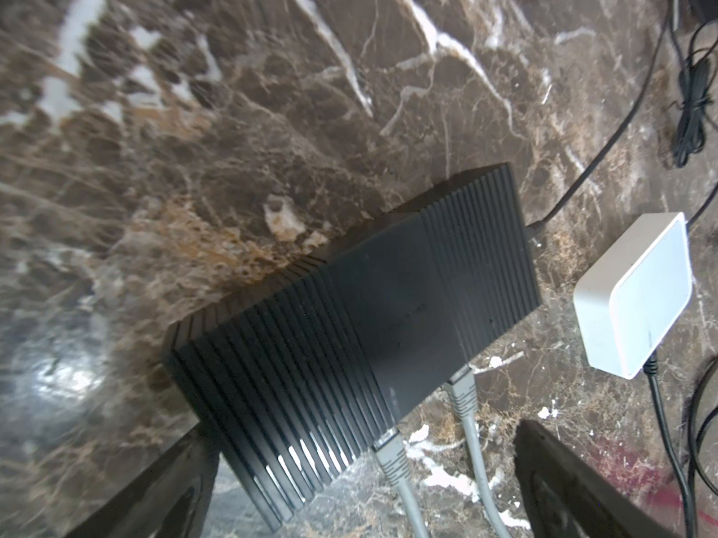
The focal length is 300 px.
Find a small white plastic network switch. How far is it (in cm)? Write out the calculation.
Location: (631, 296)
Edge pixels: (587, 355), (685, 222)
Size in the image = √((685 - 587)² + (355 - 222)²) = 165 px
True size ≈ 11.5 cm
Depth = focal length · true size / size in the image = 300 · 11.5 / 165 = 20.9 cm
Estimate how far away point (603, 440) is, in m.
0.24
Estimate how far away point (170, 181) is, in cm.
9.7
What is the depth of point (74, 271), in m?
0.09
